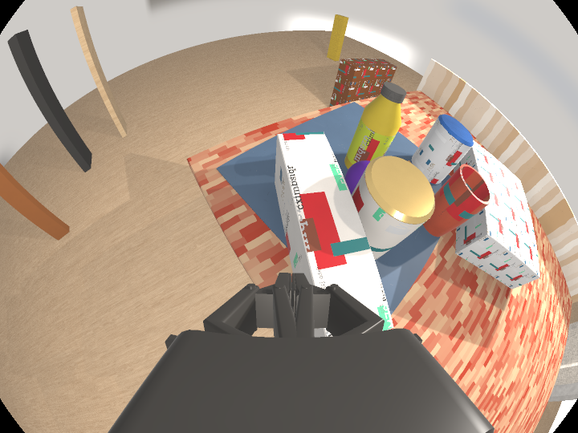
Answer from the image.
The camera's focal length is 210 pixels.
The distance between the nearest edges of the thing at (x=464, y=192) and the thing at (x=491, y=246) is 0.023 m.
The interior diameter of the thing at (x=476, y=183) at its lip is 0.055 m.
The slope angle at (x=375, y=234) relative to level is 90 degrees.
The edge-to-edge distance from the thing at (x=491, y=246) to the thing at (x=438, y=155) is 0.039 m.
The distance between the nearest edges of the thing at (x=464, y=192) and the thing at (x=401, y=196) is 0.072 m.
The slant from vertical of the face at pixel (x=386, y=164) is 90 degrees.
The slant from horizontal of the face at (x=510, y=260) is 90 degrees.
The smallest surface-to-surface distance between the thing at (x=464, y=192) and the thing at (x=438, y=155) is 0.047 m.
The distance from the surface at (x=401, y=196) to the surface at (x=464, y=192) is 0.121 m.
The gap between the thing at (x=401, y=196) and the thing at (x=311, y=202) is 0.006 m.
